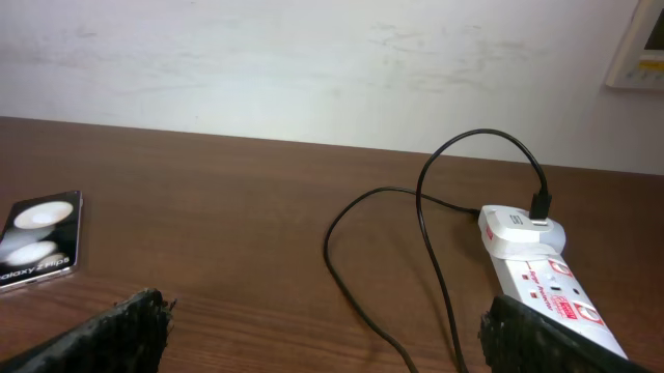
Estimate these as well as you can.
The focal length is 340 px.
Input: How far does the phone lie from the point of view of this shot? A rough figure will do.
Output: About 38 centimeters from the camera.
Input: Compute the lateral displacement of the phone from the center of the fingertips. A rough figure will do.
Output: Just about 33 centimeters to the left.
